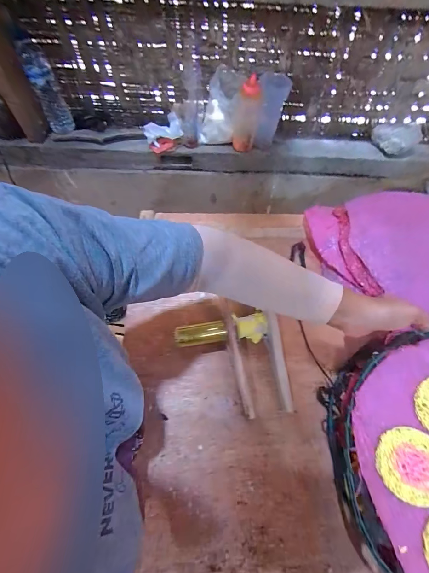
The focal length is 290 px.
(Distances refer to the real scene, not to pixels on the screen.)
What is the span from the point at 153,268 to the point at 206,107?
2.328 feet

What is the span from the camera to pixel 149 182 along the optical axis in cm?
92.1

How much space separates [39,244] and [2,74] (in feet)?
2.520

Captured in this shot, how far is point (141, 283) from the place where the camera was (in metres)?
0.291

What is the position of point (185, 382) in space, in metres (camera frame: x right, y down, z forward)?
(-0.047, 0.158, 0.473)

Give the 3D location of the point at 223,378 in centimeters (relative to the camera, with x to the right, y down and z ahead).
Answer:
(1.5, 15.3, 47.5)

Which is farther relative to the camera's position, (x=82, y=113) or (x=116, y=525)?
(x=82, y=113)

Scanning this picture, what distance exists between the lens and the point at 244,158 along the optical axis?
0.854 meters

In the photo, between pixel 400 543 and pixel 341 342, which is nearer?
pixel 400 543

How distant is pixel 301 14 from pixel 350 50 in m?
0.144

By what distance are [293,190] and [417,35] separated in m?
0.423

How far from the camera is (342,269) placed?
54.0cm

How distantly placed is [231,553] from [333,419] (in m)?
0.229

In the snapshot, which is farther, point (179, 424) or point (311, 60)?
point (311, 60)

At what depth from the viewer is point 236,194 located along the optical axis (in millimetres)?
958

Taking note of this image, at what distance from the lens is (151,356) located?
488 millimetres

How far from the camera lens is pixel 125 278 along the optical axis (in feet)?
0.913

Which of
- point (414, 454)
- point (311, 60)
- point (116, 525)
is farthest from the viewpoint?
point (311, 60)

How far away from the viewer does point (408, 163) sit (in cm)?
82.6

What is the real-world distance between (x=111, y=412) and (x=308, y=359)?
1.103ft

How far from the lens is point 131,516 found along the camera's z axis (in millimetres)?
292

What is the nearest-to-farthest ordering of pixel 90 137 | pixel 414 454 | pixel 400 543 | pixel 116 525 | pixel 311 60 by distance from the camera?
pixel 116 525, pixel 400 543, pixel 414 454, pixel 311 60, pixel 90 137

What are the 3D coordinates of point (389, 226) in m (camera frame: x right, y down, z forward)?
(0.341, -0.116, 0.570)
